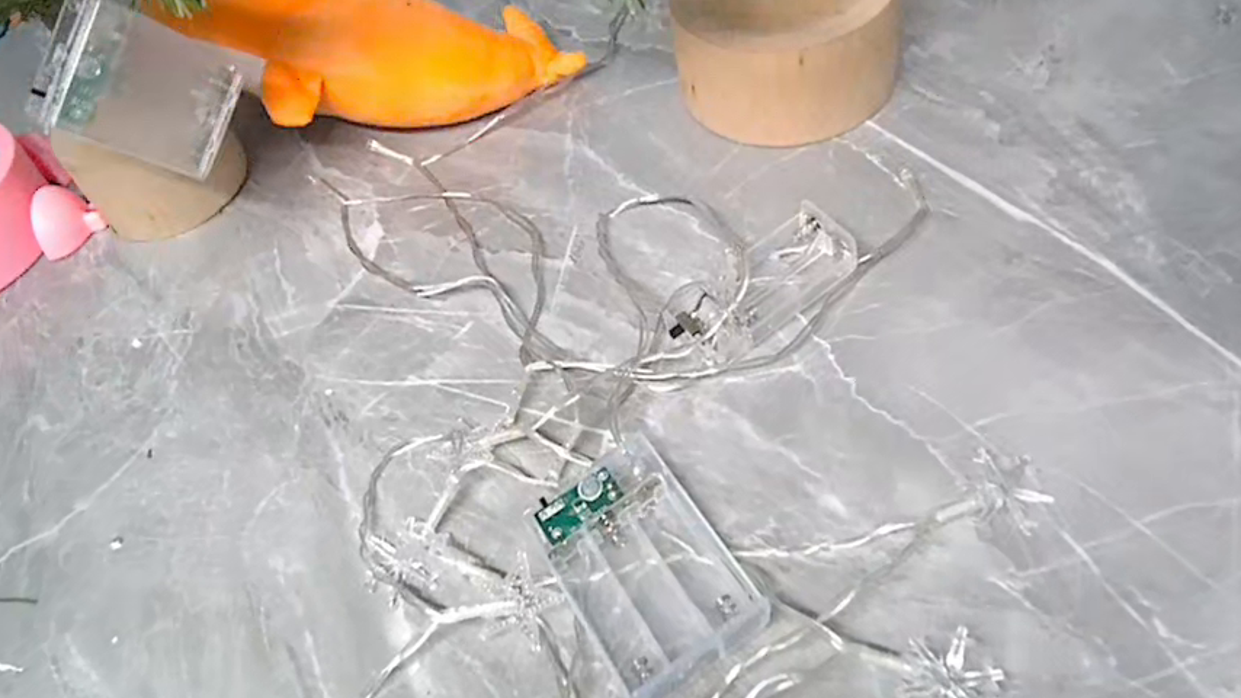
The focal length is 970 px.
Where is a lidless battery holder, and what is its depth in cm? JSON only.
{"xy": [664, 594], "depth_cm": 32.5}
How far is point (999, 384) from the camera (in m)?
0.357
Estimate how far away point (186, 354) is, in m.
0.437
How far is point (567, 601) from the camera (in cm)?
32.8
